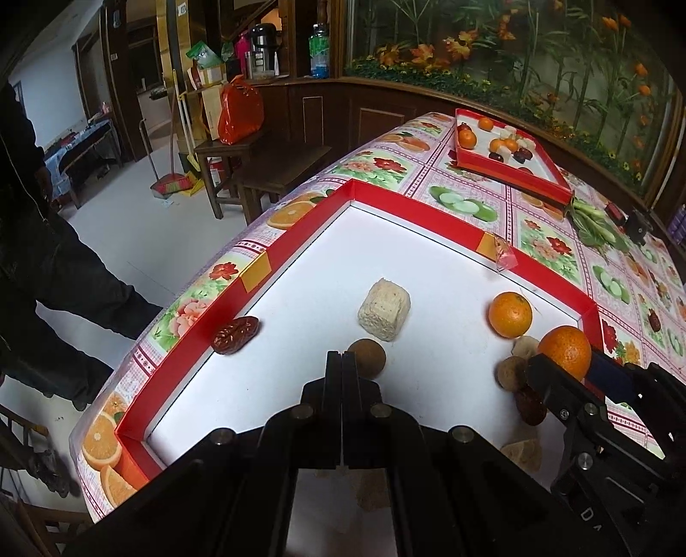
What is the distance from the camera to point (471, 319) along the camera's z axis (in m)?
0.171

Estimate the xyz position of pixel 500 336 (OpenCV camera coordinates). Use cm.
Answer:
(11.5, 3.3, 16.3)

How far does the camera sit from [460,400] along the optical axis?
0.136 metres

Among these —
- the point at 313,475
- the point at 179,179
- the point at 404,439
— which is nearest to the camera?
the point at 404,439

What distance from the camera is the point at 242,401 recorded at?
0.133 m

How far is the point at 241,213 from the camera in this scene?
146.6 cm

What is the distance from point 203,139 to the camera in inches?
56.19

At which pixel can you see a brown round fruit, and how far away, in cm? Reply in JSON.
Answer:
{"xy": [366, 357], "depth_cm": 13.4}

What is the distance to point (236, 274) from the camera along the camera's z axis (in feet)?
0.614

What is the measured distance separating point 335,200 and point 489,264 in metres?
0.143

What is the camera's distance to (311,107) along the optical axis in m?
1.104

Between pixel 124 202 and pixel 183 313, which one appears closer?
pixel 183 313

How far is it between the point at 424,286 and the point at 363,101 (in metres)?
1.270

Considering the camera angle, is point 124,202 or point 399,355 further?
point 124,202

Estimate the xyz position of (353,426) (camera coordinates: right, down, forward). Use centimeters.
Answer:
(0.4, 4.4, 7.8)

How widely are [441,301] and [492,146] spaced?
0.372 metres

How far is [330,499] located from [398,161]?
14.06 inches

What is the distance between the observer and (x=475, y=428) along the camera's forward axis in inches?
4.91
